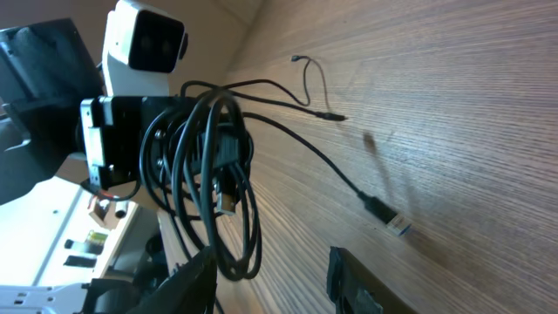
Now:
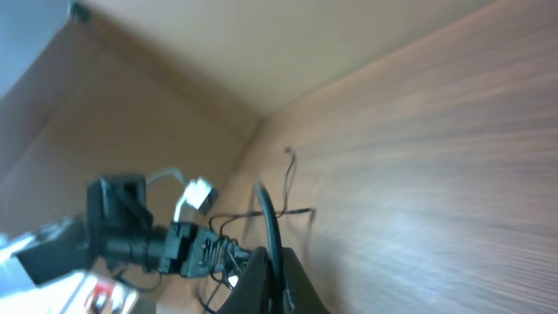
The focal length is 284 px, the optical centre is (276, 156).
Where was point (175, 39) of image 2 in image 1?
out of view
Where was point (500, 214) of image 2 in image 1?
out of view
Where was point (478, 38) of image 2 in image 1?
out of view
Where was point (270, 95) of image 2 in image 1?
out of view
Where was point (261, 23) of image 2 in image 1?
out of view
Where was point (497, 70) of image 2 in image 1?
out of view
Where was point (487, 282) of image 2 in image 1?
out of view
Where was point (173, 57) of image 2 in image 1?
out of view
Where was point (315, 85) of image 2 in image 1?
out of view
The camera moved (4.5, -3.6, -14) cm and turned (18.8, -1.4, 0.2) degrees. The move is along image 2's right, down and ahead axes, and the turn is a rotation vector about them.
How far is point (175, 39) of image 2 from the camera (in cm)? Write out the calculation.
Same point in image 1: out of view, so can't triangulate
Depth by eye ~ 93.1 cm
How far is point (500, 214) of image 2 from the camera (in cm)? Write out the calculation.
Same point in image 1: out of view, so can't triangulate
Depth by eye ~ 24.1 cm
